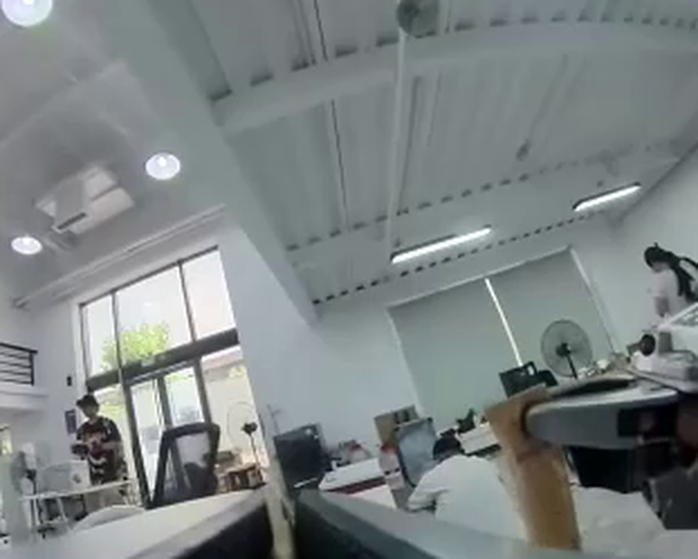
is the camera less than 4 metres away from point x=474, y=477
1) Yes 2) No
1
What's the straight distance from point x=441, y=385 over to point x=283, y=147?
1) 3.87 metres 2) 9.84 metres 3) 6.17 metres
1
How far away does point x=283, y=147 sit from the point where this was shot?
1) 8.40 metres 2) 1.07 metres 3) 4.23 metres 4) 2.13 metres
4
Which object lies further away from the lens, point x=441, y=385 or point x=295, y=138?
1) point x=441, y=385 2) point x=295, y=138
1
